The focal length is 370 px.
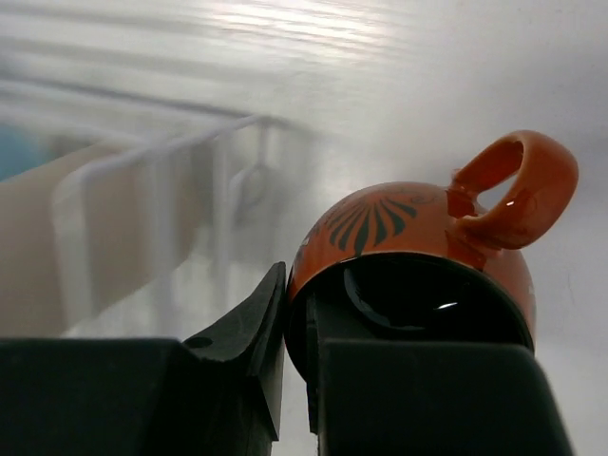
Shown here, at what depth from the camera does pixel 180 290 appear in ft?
0.956

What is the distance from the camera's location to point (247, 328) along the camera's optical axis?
8.3 centimetres

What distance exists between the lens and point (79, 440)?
2.9 cm

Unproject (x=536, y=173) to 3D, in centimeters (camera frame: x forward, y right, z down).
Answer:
(8.2, 5.0, -1.2)

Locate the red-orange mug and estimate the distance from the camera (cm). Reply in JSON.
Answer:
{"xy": [399, 237], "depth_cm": 10.0}

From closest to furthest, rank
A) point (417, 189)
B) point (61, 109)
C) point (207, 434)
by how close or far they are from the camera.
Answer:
point (207, 434) → point (417, 189) → point (61, 109)

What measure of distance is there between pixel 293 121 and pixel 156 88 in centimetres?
8.9

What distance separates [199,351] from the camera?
6.8 cm

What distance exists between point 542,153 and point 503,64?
0.114 metres

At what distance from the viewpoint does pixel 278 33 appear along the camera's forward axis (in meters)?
0.195

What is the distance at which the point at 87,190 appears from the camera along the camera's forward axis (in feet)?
0.545

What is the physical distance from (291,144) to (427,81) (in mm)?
81

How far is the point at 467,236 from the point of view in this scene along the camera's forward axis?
3.90 inches

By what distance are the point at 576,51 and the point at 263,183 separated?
171 mm

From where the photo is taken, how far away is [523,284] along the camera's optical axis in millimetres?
106

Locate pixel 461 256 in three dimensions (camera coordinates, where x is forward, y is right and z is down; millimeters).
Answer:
(95, 38, 8)

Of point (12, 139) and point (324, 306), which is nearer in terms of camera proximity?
point (324, 306)

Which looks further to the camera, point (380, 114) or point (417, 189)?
point (380, 114)
